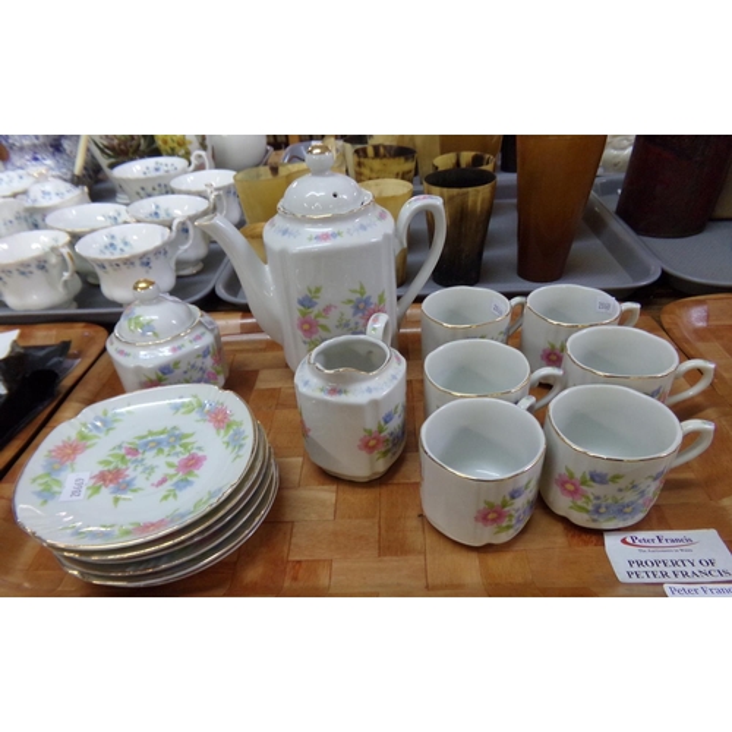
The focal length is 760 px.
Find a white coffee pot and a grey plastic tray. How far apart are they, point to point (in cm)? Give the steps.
White coffee pot: pixel (325, 259), depth ≈ 48.4 cm
Grey plastic tray: pixel (584, 265), depth ≈ 67.7 cm
Offset across the image ≈ 22.3 cm
Depth offset = 67.7 - 48.4 = 19.3 cm
Total distance = sqrt(offset across the image^2 + depth offset^2) = sqrt(22.3^2 + 19.3^2) = 29.5 cm
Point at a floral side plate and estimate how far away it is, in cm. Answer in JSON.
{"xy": [136, 466], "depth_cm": 47.0}
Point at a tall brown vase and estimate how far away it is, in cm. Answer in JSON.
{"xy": [552, 198], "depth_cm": 60.5}
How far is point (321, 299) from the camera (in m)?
0.501
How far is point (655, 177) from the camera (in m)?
0.678
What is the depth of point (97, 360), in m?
0.597
